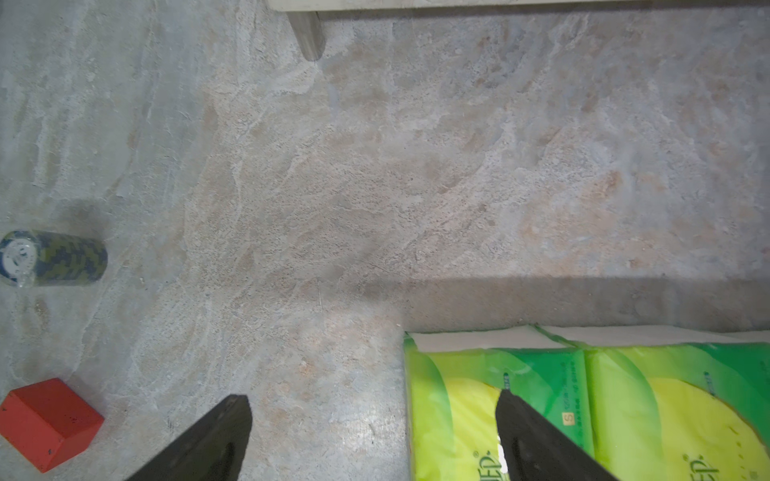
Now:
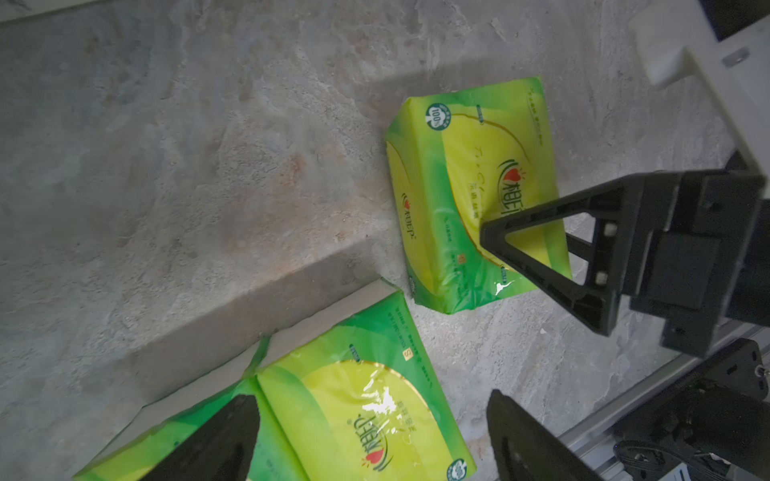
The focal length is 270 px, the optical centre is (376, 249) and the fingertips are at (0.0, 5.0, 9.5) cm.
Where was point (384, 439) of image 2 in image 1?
out of view
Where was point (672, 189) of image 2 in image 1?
out of view
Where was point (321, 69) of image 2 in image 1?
[669, 104]
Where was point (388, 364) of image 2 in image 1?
[748, 417]
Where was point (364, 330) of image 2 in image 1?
[724, 365]
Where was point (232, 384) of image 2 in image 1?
[563, 347]
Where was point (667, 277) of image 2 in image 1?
out of view
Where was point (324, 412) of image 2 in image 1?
[662, 428]
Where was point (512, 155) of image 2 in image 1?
out of view
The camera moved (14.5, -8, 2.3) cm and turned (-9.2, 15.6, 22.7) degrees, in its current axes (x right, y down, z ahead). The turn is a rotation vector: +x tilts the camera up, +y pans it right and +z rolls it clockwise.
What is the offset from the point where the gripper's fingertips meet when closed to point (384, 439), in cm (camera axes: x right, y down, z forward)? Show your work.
Match in image 1: out of view, so can't triangulate
Estimated depth ≈ 16.0 cm
Right of the camera ≈ 0.5 cm
Down from the camera ≈ 10.6 cm
From the fingertips = (right, down, depth) − fingertips = (0.5, 10.6, 16.0) − (0.0, 5.0, 9.5) = (0.5, 5.6, 6.5) cm
Between the fingers? no
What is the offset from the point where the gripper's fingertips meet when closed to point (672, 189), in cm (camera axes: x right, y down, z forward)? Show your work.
Match in image 1: out of view, so can't triangulate
Estimated depth ≈ 11.5 cm
Right of the camera ≈ 12.7 cm
Down from the camera ≈ -2.4 cm
From the fingertips = (right, down, depth) − fingertips = (12.7, -2.4, 11.5) − (0.0, 5.0, 9.5) = (12.7, -7.4, 2.0) cm
Between the fingers? no
